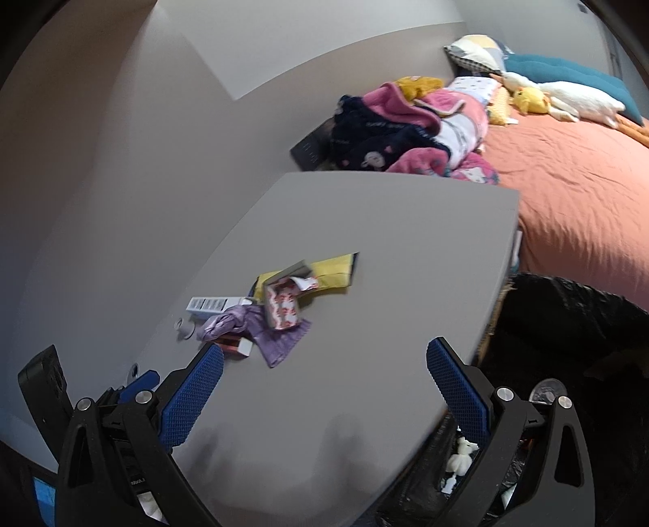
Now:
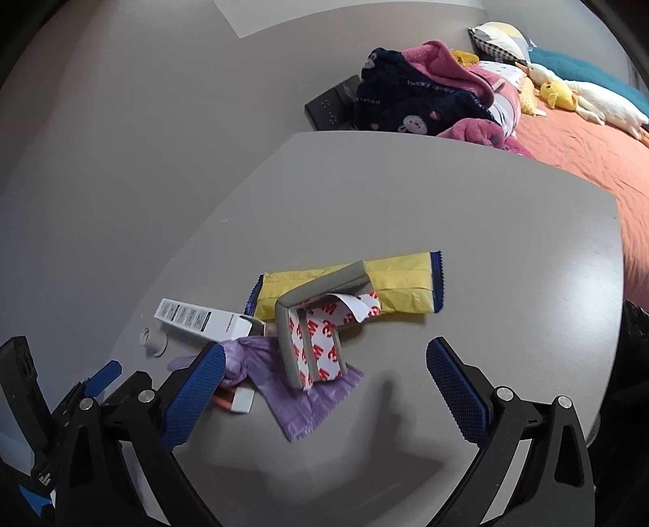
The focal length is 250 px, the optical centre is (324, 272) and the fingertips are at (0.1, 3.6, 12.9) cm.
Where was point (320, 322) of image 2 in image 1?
[287, 294]
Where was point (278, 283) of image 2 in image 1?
[266, 276]
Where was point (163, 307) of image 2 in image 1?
[193, 302]
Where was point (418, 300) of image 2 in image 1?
[340, 280]
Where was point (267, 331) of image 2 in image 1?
[259, 302]
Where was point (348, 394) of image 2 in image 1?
[303, 335]
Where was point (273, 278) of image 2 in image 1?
[263, 275]
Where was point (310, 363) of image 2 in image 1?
[281, 317]
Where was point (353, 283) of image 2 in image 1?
[300, 270]
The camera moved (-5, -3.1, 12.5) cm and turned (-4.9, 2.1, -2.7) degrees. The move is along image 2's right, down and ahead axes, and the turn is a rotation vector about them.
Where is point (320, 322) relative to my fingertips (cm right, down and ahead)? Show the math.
Same point in image 1: (287, 294)
Lens distortion: small
With the camera's turn undone = (287, 294) rotated by (4.9, -2.1, 2.7) degrees = (277, 271)
Parallax in y = 271 - 322 = -51 px
Pixels from centre = 271 - 272 = -1 px
Depth = (focal length * move down - pixels from centre * move ahead) / parallax = (250 * (-3.1) - (-1) * 12.5) / (-51) = (-775 - (-12.5)) / (-51) = -762.5 / (-51) = 15.0 cm
Right of the camera = (x - centre x) * depth / focal length = (320 - 324) * 15.0 / 250 = -0.2 cm
Down from the camera = (y - centre y) * depth / focal length = (322 - 272) * 15.0 / 250 = 3.0 cm
From the fingertips = (right, down, depth) - fingertips = (-0.2, 3.0, 15.0) - (0.1, 3.6, 12.9) = (-0.3, -0.6, 2.1) cm
Between the fingers? no
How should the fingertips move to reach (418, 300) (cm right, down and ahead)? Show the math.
Same point in image 1: (340, 280)
Lens distortion: small
With the camera's turn undone = (340, 280) rotated by (4.9, -2.1, 2.7) degrees = (331, 259)
Parallax in x = 331 - 418 = -87 px
Pixels from centre = 331 - 324 = 7 px
Depth = (focal length * move right - pixels from centre * move ahead) / parallax = (250 * (-5) - 7 * 12.5) / (-87) = (-1250 - 87.5) / (-87) = -1337.5 / (-87) = 15.4 cm
Right of the camera: about 6.1 cm
Down from the camera: about 1.8 cm
From the fingertips = (right, down, depth) - fingertips = (6.1, 1.8, 15.4) - (0.1, 3.6, 12.9) = (6.0, -1.8, 2.5) cm
Between the fingers? no
